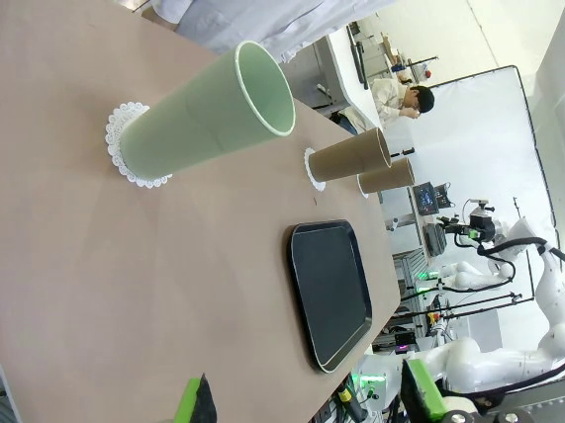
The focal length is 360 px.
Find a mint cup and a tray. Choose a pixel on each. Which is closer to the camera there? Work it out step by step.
Mint cup: at (212, 113), depth ≈ 25.2 cm
Tray: at (331, 291), depth ≈ 69.7 cm
Comparison: 25.2 < 69.7
Closer: mint cup
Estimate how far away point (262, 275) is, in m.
0.50
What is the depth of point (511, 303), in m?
2.89
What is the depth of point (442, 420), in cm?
9.1
